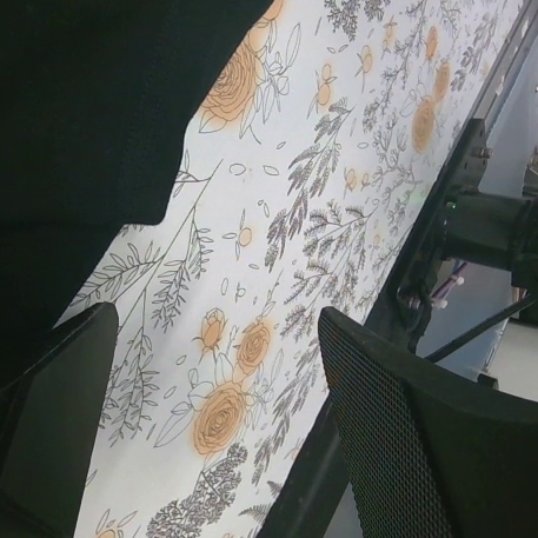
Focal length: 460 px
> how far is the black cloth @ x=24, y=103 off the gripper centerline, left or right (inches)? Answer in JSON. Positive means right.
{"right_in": -1.9}
